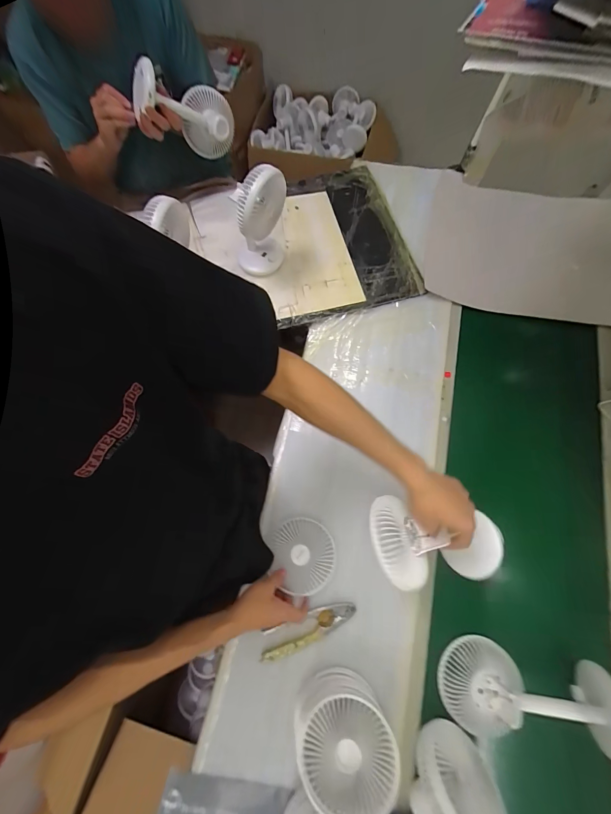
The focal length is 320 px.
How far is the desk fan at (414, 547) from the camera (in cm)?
50.8
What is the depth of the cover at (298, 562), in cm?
58.6
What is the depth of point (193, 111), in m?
0.693
